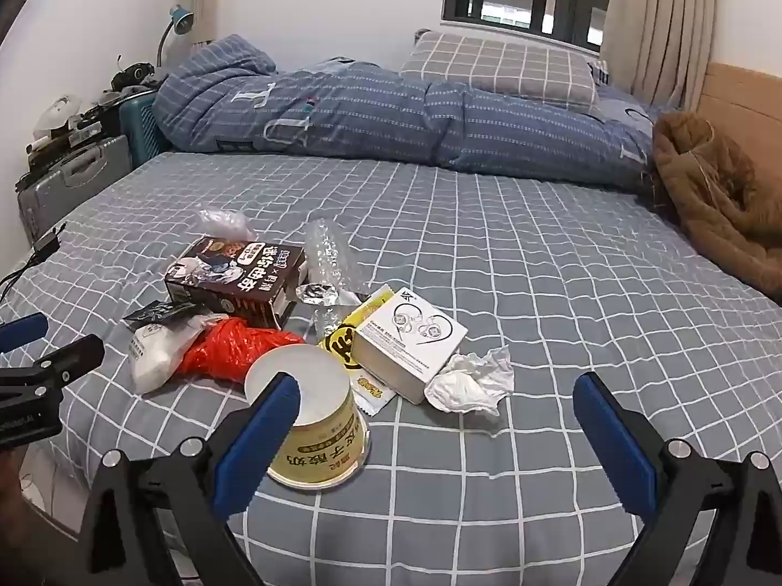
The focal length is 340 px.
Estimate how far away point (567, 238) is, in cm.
55.4
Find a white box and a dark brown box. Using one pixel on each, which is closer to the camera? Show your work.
White box: at (408, 338), depth: about 26.1 cm
Dark brown box: at (248, 279), depth: about 29.5 cm
Compare the depths: 26.1 < 29.5
Closer: white box
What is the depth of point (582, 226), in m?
0.61
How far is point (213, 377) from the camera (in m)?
0.23
